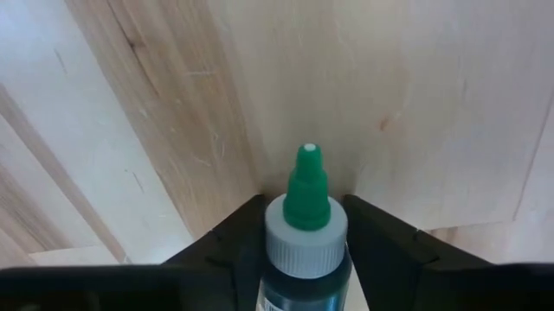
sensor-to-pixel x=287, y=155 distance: 3.9 inches
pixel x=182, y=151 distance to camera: 4.0 inches
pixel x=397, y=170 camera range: 3.9 inches
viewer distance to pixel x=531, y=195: 4.0 inches
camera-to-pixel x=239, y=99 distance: 3.5 inches
